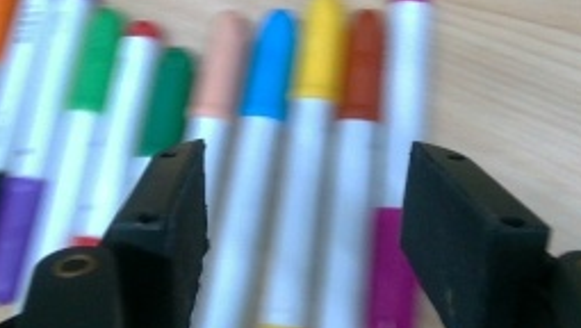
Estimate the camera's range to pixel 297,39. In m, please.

0.194 meters from the camera.

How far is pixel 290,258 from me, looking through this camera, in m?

0.171 meters.

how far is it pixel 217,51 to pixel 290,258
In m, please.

About 0.083 meters, straight-line.

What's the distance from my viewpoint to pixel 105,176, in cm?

Looks like 18.2 centimeters.

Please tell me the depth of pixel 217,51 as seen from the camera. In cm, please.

Close to 19.0 centimeters.

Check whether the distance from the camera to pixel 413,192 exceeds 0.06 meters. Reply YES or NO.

YES.

